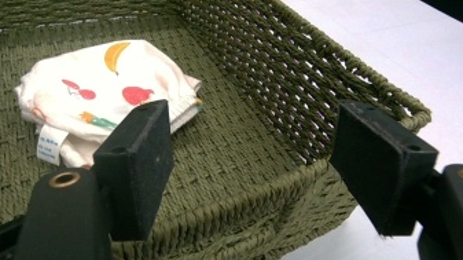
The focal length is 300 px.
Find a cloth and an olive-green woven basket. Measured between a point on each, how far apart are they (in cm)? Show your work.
Cloth: at (83, 87), depth ~ 27.8 cm
Olive-green woven basket: at (256, 197), depth ~ 12.0 cm
Difference across the image ~ 16.9 cm
Depth difference = 27.8 - 12.0 = 15.8 cm
Distance = sqrt(difference across the image**2 + depth difference**2) = sqrt(16.9**2 + 15.8**2) = 23.1 cm
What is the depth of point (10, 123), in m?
0.261
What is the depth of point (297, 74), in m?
0.241
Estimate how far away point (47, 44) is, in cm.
34.6
